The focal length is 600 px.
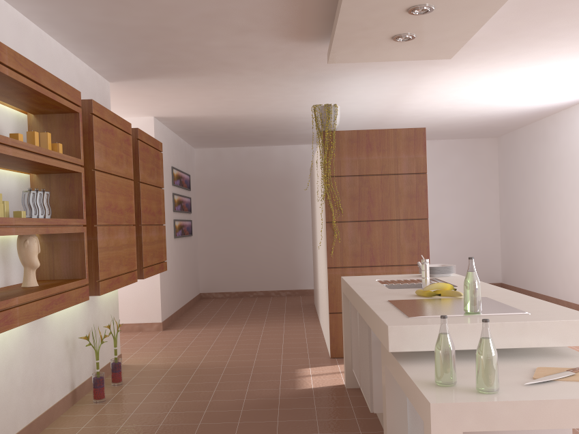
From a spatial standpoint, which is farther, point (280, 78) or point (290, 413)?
point (280, 78)

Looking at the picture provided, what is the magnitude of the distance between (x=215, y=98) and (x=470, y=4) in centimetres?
333

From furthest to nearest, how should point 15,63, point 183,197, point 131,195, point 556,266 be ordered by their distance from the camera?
point 183,197, point 556,266, point 131,195, point 15,63

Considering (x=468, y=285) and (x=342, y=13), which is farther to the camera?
(x=342, y=13)

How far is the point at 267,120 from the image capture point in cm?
761

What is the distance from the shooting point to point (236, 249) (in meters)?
10.0

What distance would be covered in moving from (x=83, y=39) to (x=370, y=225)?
2.74 m

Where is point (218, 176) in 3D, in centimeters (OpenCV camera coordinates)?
(-118, -68, 1004)

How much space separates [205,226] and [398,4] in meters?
7.14

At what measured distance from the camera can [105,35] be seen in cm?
405

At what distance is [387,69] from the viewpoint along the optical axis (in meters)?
5.23

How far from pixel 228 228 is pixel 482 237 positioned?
13.8 ft

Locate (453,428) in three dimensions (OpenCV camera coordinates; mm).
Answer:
(494, 636, 1805)

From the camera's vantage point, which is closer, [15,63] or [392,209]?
[15,63]

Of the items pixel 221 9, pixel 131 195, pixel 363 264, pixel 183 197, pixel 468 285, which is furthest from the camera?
pixel 183 197

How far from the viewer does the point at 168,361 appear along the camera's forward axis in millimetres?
5389

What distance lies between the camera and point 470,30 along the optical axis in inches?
149

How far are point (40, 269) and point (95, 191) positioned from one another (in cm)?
57

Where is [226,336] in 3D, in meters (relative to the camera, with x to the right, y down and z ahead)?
(-0.68, 1.30, 6.50)

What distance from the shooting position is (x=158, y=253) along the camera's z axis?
17.5ft

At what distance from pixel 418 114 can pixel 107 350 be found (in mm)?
4666

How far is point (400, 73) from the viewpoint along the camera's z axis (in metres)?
5.42

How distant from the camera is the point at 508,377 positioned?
6.80 feet
